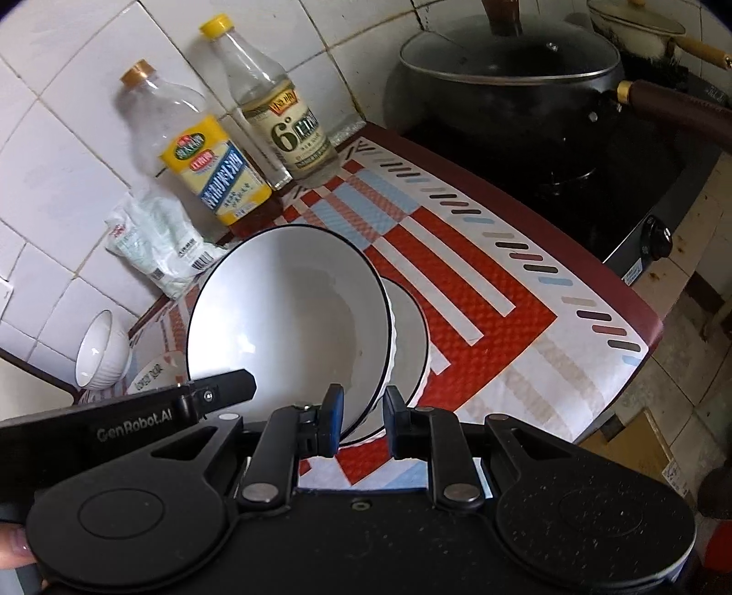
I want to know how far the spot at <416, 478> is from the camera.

20.1 cm

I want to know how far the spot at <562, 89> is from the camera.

19.0 cm

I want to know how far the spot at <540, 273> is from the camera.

23.1 cm

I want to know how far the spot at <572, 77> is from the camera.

17.6 cm

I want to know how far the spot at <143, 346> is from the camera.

40.6 cm

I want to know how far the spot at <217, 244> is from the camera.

42.5 cm

